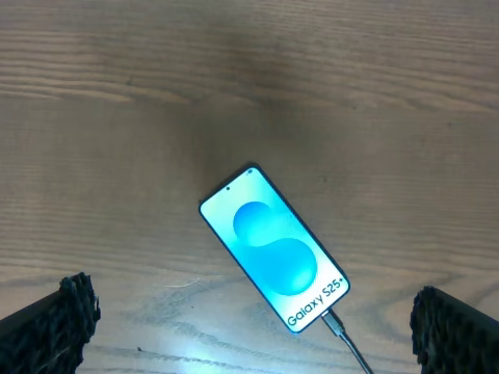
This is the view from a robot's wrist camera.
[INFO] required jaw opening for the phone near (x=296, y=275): 2.9 inches
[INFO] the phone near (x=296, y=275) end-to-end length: 6.3 inches
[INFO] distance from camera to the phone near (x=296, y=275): 12.9 inches
